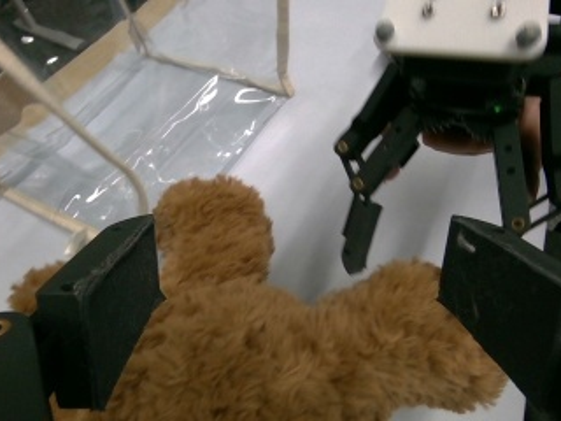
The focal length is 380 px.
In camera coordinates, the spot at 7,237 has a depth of 33 cm.
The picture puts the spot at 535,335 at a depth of 7 cm.
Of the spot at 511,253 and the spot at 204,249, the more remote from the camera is the spot at 204,249.
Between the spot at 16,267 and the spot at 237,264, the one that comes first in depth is the spot at 237,264.
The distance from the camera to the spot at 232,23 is 51 cm.
